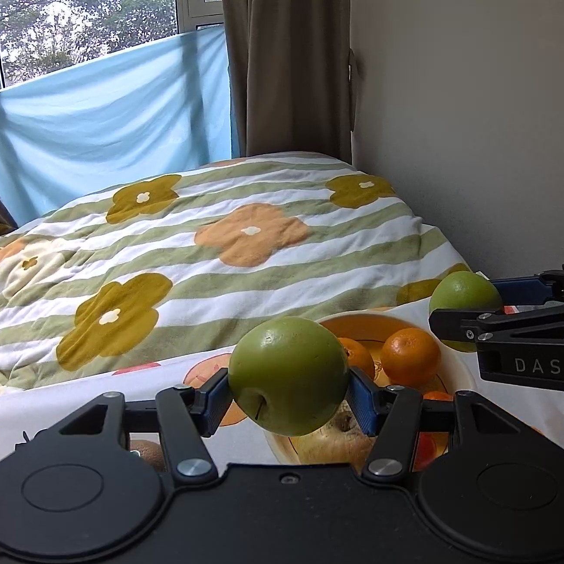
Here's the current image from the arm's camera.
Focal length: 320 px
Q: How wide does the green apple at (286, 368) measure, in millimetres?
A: roughly 49 millimetres
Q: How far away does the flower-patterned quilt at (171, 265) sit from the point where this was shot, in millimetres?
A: roughly 731 millimetres
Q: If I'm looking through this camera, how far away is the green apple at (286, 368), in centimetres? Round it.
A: roughly 12 centimetres
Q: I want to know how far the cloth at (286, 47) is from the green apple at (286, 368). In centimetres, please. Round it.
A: roughly 136 centimetres
